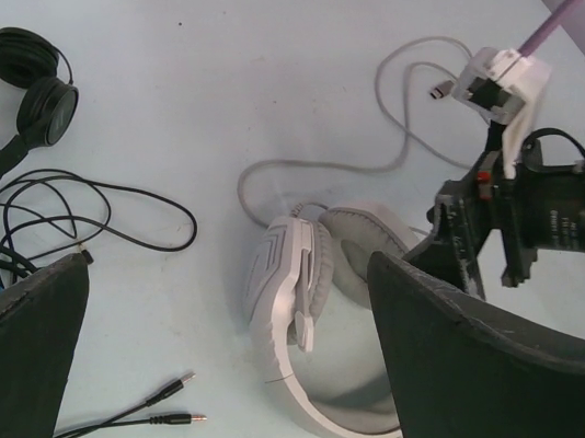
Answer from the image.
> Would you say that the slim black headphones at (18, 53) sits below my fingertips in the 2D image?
No.
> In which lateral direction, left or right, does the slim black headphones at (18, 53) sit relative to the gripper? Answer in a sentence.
Horizontally, the slim black headphones at (18, 53) is offset from the gripper to the left.
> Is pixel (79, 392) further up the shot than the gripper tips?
No.
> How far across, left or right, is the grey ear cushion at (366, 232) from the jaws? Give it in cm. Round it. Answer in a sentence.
Measured left/right from the fingertips, the grey ear cushion at (366, 232) sits 12 cm right.
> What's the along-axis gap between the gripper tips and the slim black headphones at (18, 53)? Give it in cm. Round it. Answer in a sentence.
The approach depth from the fingertips to the slim black headphones at (18, 53) is about 33 cm.
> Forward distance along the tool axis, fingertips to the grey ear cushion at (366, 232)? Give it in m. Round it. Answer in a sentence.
Depth-wise, along the approach, the grey ear cushion at (366, 232) lies in front of the fingers by 0.16 m.
